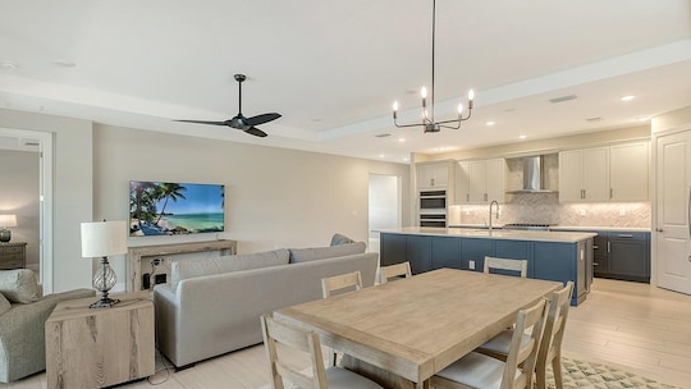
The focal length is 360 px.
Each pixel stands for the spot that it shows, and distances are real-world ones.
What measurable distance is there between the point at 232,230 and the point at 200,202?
0.82 m

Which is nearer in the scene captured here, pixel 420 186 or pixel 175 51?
pixel 175 51

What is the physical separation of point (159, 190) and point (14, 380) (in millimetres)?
3502

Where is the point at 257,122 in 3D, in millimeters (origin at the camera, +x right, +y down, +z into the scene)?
(-951, -780, 3925)

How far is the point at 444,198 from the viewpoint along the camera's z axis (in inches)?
324

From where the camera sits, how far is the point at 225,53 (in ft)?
11.1

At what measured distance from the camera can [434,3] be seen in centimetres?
258

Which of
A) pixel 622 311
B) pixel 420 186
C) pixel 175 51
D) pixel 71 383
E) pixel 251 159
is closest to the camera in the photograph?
pixel 71 383

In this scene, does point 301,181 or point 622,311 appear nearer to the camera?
point 622,311

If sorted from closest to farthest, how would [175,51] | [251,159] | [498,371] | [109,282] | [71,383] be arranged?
[498,371] → [71,383] → [109,282] → [175,51] → [251,159]

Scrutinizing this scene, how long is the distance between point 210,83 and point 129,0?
66.6 inches

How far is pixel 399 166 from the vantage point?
33.7ft

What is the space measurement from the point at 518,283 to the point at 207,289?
2.37 meters

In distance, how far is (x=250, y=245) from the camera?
6.90m

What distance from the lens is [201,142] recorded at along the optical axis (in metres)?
6.38

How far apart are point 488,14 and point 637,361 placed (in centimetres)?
302

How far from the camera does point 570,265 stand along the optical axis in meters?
4.46

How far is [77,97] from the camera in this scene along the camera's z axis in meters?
4.31

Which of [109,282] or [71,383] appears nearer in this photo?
[71,383]

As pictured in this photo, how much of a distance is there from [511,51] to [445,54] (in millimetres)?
588

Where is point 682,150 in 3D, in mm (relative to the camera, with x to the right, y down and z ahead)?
(4546, -592, 4907)

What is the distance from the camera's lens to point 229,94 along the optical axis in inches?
182

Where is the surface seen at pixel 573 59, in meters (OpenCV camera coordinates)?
(2.23, -1.32, 3.57)
